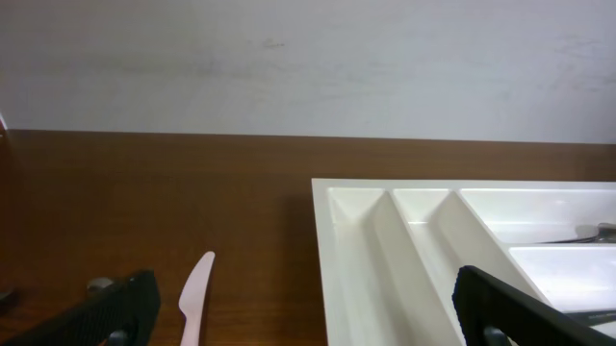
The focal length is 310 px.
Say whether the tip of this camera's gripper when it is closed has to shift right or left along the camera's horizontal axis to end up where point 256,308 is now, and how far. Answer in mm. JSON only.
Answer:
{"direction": "left", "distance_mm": 46}

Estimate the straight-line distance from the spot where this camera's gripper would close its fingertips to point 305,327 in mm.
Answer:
194

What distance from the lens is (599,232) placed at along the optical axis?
38.3 cm

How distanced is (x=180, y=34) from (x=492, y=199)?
538 mm

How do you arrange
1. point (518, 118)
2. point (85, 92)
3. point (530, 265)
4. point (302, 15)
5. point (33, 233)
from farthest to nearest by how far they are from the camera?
point (518, 118) > point (85, 92) > point (302, 15) > point (33, 233) > point (530, 265)

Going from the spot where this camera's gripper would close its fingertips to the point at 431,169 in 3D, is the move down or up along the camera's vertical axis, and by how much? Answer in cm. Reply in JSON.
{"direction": "up", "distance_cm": 4.1}

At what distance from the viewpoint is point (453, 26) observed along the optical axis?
21.19 inches

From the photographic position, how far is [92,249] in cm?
32.8

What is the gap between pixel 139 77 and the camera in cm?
55.0

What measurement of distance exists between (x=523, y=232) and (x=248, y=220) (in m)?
0.345

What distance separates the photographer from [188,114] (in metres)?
0.586

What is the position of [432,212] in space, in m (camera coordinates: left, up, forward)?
(-0.153, -0.049, 0.388)

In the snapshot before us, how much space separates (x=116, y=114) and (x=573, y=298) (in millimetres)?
714

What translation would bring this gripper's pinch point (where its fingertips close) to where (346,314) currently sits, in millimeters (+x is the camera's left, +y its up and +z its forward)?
(-28, -70, 134)

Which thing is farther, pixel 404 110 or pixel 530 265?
pixel 404 110

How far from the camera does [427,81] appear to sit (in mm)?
579

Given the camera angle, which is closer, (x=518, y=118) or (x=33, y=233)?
(x=33, y=233)

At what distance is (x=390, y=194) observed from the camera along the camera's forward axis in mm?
372

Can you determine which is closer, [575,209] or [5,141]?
[575,209]

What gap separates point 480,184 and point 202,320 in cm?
35.3

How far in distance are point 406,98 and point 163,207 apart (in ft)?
1.506

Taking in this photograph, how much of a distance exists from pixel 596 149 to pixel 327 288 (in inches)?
27.38

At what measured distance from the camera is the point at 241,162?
50.7cm

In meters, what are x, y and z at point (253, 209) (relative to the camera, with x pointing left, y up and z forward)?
(0.072, -0.045, 0.403)

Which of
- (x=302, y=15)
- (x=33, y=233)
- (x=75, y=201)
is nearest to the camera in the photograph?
(x=33, y=233)

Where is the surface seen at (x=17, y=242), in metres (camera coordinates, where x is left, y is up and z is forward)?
(0.312, -0.074, 0.331)

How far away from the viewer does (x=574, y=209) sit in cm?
40.0
